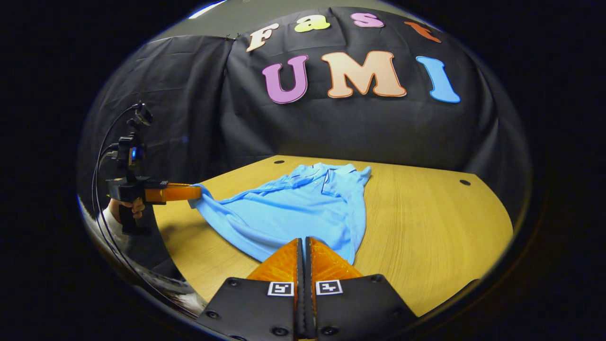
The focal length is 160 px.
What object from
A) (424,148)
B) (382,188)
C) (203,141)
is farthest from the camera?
(203,141)

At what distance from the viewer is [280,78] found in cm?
67.0

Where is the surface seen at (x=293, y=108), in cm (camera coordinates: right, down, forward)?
(-5.3, -39.1, 72.6)

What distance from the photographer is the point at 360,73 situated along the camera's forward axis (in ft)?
1.68

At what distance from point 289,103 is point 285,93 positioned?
2.91 inches

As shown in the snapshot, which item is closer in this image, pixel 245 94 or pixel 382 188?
pixel 382 188

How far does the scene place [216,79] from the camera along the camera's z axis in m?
0.75

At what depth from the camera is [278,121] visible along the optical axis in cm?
79.0

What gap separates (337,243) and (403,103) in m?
0.68

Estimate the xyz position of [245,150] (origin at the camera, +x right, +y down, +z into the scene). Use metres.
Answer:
(-0.379, -0.177, 0.942)

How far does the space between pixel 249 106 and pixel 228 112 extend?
195 millimetres

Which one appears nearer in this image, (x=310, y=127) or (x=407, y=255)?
(x=407, y=255)

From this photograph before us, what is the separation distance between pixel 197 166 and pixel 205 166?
0.199ft

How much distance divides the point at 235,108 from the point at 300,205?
919mm

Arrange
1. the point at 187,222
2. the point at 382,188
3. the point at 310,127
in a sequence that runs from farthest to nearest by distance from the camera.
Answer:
1. the point at 310,127
2. the point at 382,188
3. the point at 187,222

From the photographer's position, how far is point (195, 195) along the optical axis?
26.3 cm

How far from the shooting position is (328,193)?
39.8 cm

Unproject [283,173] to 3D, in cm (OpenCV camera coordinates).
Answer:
(-8.0, -0.6, 60.5)

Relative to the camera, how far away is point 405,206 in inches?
12.02

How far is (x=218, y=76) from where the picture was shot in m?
0.75

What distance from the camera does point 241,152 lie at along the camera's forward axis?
0.96 metres

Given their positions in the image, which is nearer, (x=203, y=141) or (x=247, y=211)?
(x=247, y=211)

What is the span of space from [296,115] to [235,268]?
0.76 m
